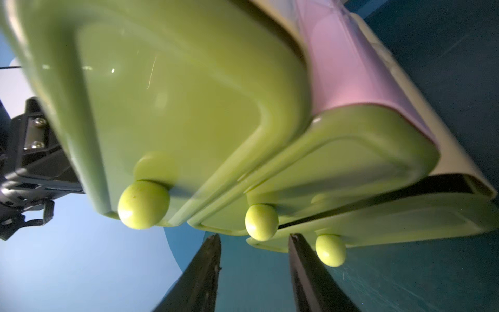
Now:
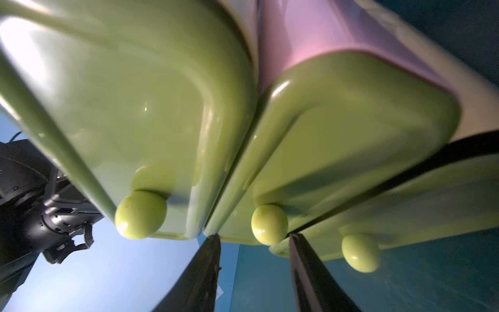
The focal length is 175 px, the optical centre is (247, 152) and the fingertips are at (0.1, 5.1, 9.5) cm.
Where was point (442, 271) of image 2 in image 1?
[387, 267]
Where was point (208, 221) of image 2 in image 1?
[197, 212]
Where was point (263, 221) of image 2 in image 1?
[259, 219]
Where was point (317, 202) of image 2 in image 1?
[306, 206]
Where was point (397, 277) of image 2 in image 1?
[352, 270]
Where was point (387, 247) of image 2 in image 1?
[350, 246]
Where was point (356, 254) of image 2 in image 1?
[327, 251]
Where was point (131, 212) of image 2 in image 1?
[138, 203]
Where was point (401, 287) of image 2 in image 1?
[354, 278]
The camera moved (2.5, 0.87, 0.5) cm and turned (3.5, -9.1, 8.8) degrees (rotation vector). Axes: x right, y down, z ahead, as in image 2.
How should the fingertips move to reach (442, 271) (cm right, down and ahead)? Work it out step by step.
Match in image 1: (387, 267)
Lens distortion: small, but non-square pixels can throw off triangulation
Depth: about 10.9 cm
Right of the camera: about 12.2 cm
Down from the camera: about 6.9 cm
From the fingertips = (right, down, depth) - fingertips = (12.2, 6.9, 10.9) - (0.1, 5.1, 9.5) = (12.1, 1.8, 1.4) cm
Would closing now pinch that exact spot? no
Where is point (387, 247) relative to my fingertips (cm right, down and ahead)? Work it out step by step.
Match in image 1: (350, 246)
Lens distortion: small
Without the rotation = (350, 246) rotated by (-3.5, 9.1, -8.8) degrees = (414, 251)
Shift in x = 414 - 387 = 27 px
Pixels from centre = 414 - 247 = 167 px
Depth = (focal length * move right - pixels from centre * move ahead) / shift = (175 * 2.5 - 167 * 0.5) / 27 = (437.5 - 83.5) / 27 = 354 / 27 = 13.1 cm
Right of the camera: about 10.5 cm
Down from the camera: about 6.7 cm
From the fingertips = (right, down, depth) - fingertips = (10.5, 6.7, 13.1) - (0.1, 5.1, 9.5) = (10.4, 1.6, 3.6) cm
Would closing now pinch that exact spot? no
